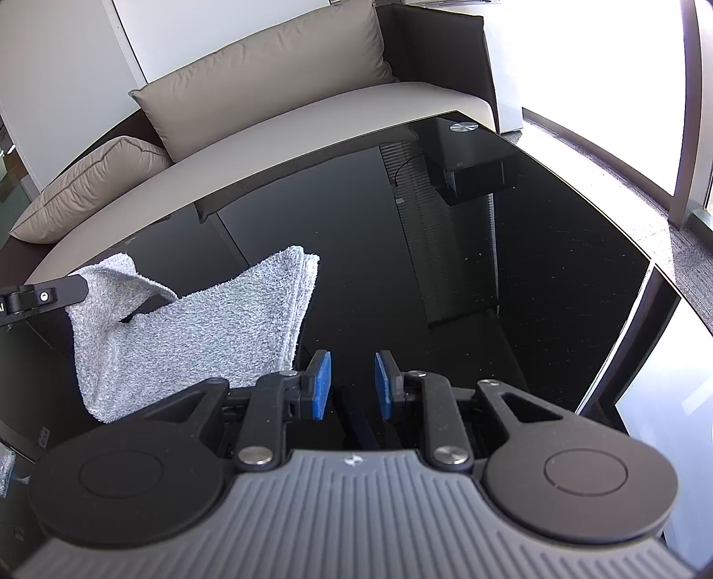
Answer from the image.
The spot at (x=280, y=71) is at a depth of 1017 mm.
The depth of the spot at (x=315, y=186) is 399 mm.
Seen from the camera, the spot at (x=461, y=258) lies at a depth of 236 mm.
